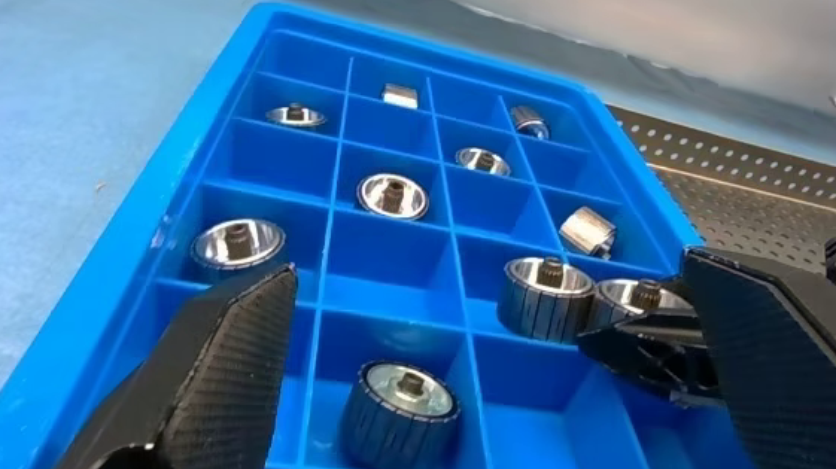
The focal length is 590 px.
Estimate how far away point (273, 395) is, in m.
0.09
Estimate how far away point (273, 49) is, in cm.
34.4
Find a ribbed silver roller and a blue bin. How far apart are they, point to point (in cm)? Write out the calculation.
Ribbed silver roller: pixel (546, 298), depth ≈ 22.4 cm
Blue bin: pixel (570, 457), depth ≈ 21.0 cm
Offset in the image plane ≈ 5.6 cm
Depth offset = 22.4 − 21.0 = 1.4 cm
Total distance = √(offset in the image plane² + depth offset²) = √(5.6² + 1.4²) = 5.8 cm
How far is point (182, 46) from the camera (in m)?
0.40
